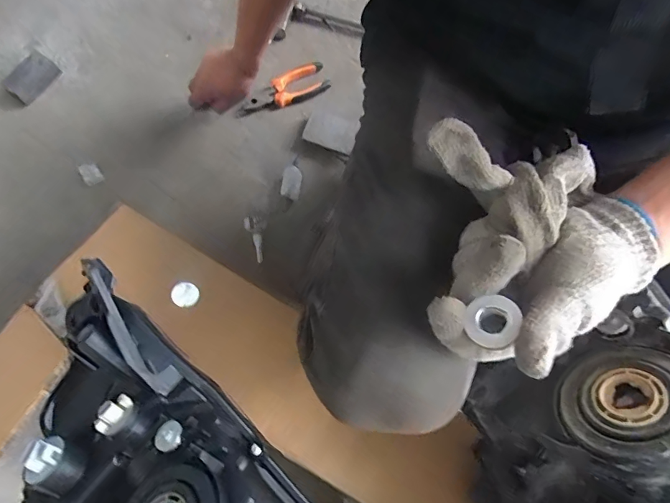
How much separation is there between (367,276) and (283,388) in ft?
0.906

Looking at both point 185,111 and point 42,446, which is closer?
point 42,446

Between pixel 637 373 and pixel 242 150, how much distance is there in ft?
2.106

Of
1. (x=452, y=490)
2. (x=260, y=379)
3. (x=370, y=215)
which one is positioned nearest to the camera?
(x=370, y=215)

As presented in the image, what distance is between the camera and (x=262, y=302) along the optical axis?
1.960 ft

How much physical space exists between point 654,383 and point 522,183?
17.1 cm

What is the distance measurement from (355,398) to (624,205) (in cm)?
21.8

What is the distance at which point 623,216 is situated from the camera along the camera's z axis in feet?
0.946

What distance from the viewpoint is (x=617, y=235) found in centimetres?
27.9

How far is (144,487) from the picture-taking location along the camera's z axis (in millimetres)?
350

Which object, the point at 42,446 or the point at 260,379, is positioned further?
the point at 260,379

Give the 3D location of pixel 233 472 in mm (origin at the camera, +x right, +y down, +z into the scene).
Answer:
(-81, 176, 358)

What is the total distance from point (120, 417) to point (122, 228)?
25.3 cm

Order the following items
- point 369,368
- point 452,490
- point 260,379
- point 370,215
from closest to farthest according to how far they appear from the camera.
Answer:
point 369,368 < point 370,215 < point 452,490 < point 260,379

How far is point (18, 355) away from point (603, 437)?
21.60 inches

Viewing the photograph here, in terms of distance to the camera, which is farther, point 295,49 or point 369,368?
point 295,49

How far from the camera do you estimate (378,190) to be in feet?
1.112

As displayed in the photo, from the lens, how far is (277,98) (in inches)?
30.49

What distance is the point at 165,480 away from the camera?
1.145ft

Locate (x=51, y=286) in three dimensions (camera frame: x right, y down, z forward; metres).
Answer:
(-0.296, 0.037, 0.469)

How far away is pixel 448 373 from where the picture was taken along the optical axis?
0.294 meters

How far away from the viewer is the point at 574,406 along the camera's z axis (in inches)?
12.99

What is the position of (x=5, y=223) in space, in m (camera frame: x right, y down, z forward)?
(-0.575, -0.048, 0.786)
